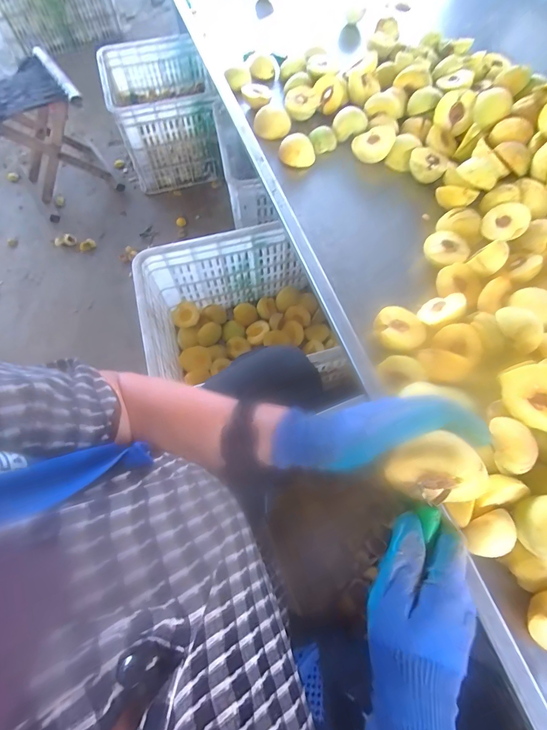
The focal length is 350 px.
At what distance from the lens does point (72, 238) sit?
1165 millimetres

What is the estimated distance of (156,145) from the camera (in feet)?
3.68

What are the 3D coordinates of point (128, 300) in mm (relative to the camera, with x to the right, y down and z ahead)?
(-463, -204, 1125)

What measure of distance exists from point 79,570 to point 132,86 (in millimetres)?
1556

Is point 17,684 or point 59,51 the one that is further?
point 59,51

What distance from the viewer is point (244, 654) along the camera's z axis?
0.23m

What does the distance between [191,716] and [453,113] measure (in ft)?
3.05

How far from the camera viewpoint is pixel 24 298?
110.6cm

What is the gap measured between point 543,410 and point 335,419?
0.824 ft

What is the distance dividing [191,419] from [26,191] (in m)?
1.36

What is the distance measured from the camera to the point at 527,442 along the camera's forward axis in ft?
1.30

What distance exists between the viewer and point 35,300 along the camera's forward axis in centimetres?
110.9

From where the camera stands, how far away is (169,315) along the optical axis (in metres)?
0.94

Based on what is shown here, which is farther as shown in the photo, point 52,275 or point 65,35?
point 65,35

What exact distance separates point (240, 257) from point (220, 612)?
763 millimetres

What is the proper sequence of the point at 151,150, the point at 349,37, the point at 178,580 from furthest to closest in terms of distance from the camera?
the point at 151,150, the point at 349,37, the point at 178,580

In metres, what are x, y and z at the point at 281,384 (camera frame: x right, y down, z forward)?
(0.011, 0.026, 0.476)

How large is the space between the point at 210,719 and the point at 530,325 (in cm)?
50.1

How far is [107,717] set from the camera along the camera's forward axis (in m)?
0.15

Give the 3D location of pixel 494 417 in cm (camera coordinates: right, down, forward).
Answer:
(26.3, 6.3, 42.1)

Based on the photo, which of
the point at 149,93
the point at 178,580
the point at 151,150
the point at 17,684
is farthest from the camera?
the point at 149,93

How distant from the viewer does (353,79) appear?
765mm
